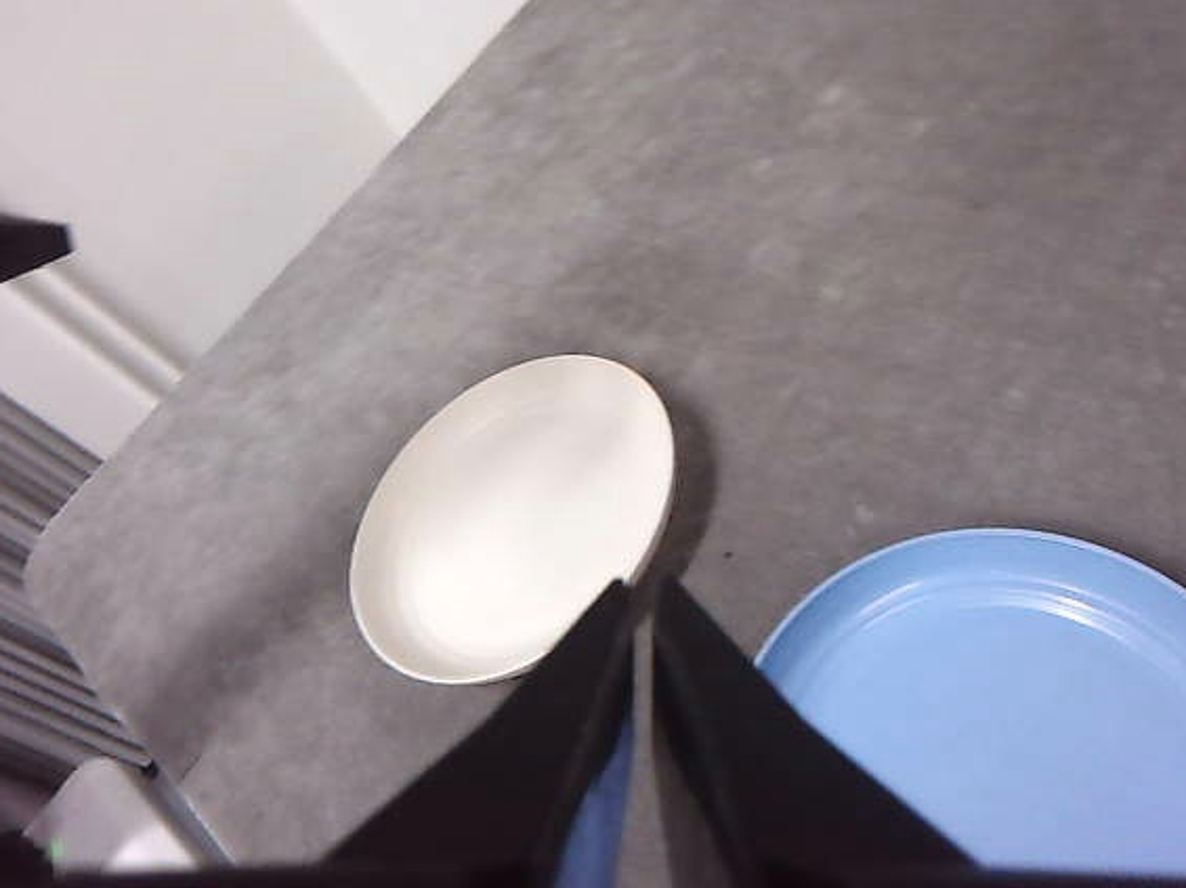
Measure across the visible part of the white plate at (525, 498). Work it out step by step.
True span ≈ 19.9 cm
Edges: (368, 639), (654, 392)
Span in pixels = √((654 - 368)² + (639 - 392)²) = 378 px
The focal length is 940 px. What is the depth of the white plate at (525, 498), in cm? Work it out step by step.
Depth = focal length × true span / span in pixels = 940 × 19.9 / 378 = 49.5 cm
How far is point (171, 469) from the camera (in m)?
0.715
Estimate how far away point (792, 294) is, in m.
0.543
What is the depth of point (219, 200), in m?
1.375
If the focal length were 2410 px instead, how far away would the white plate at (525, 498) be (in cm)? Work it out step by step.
Depth = focal length × true span / span in pixels = 2410 × 19.9 / 378 = 126.9 cm
